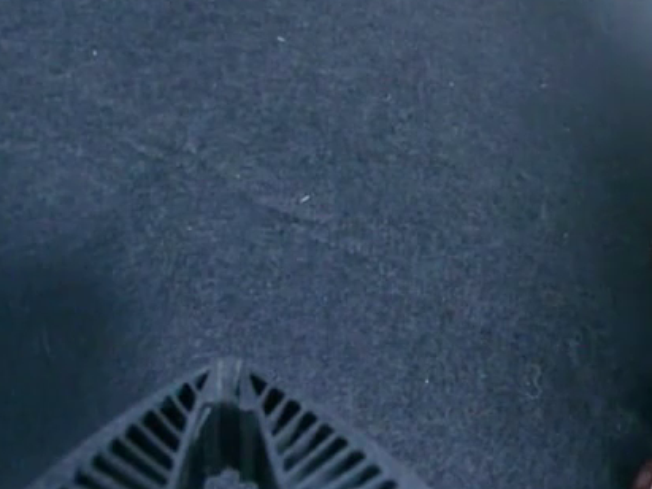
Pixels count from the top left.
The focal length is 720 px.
**Question:** What's the z-distance of the point at [176, 364] from the camera?
1) 25.6 centimetres 2) 17.2 centimetres
**Answer:** 2

**Question:** How far does the point at [156, 108] lie from the point of view of this shot?
1) 13.4 centimetres 2) 45.2 centimetres 3) 20.1 centimetres 4) 30.1 centimetres
**Answer:** 3

**Question:** Which of these two is further from the camera: the point at [151, 413], the point at [490, 137]?
1) the point at [151, 413] 2) the point at [490, 137]
**Answer:** 2

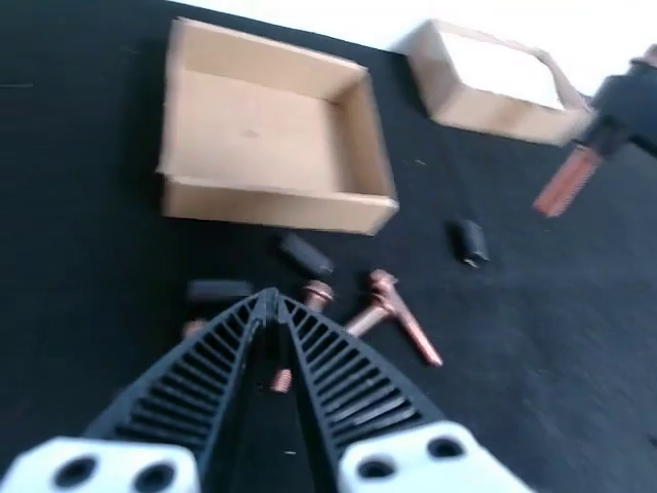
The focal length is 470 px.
**Question:** What's the z-distance of the point at [316, 393] from the camera?
1) 9.1 centimetres 2) 5.0 centimetres 3) 16.7 centimetres
**Answer:** 1

**Question:** How far does the point at [478, 435] lie from the point of view of this shot?
1) 30.1 centimetres 2) 46.3 centimetres
**Answer:** 1

**Question:** Which of these two is further from the camera: the point at [585, 27], the point at [455, 391]?
1) the point at [455, 391] 2) the point at [585, 27]
**Answer:** 2

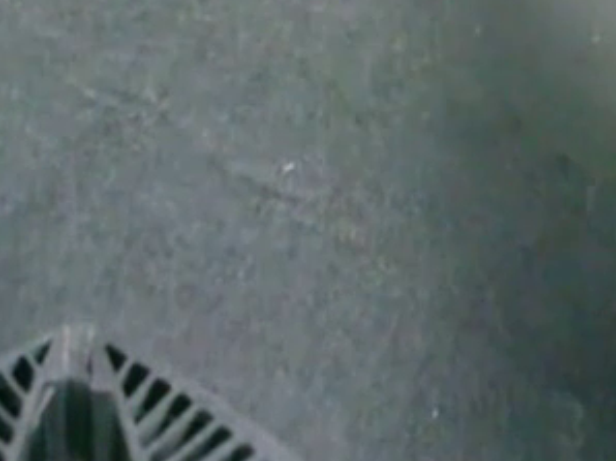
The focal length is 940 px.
**Question:** What's the z-distance of the point at [94, 395] from the camera?
1) 11.2 centimetres 2) 19.8 centimetres
**Answer:** 1

**Question:** How far does the point at [145, 381] lie from the point of view of this shot?
1) 5.6 centimetres 2) 1.3 centimetres 3) 11.5 centimetres 4) 2.7 centimetres
**Answer:** 3

**Question:** Which of these two is further from the camera: the point at [271, 337], the point at [513, 189]?
1) the point at [271, 337] 2) the point at [513, 189]
**Answer:** 2

